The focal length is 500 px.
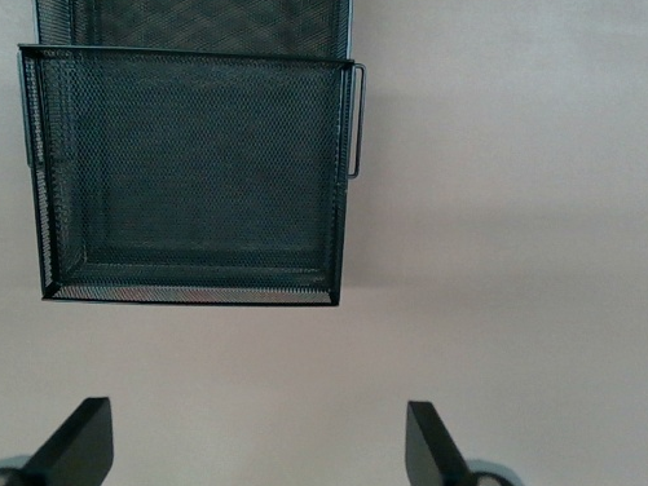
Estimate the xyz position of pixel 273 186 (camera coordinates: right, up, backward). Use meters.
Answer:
(-0.049, 0.054, -0.479)

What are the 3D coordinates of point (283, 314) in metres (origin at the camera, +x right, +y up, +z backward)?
(-0.047, -0.083, -0.585)

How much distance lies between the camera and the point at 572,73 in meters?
0.544

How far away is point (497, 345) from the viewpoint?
2.045 ft

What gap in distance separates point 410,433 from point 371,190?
42.7cm

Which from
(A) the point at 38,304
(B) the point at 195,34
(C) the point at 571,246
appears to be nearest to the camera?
(B) the point at 195,34

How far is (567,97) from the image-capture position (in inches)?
21.68

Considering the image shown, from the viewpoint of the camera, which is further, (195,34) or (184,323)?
(184,323)

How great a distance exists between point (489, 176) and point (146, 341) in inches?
17.13

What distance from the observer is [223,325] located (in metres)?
0.581

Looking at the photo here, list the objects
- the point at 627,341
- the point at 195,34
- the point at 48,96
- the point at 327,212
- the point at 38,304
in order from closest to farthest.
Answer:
the point at 48,96, the point at 327,212, the point at 195,34, the point at 38,304, the point at 627,341

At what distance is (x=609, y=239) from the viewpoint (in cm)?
60.1

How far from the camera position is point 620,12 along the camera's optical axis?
532mm

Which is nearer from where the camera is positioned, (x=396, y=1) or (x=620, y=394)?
(x=396, y=1)

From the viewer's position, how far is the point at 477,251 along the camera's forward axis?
0.588 m

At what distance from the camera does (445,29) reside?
1.700ft

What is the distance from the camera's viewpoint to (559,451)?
26.61 inches

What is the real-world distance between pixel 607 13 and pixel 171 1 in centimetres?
45.1

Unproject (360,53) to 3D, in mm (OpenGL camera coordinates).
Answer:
(37, 197, -516)

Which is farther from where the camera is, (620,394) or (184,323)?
(620,394)

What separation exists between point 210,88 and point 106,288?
0.622 feet

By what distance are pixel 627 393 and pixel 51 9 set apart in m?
0.767

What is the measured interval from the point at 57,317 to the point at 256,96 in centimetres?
35.8
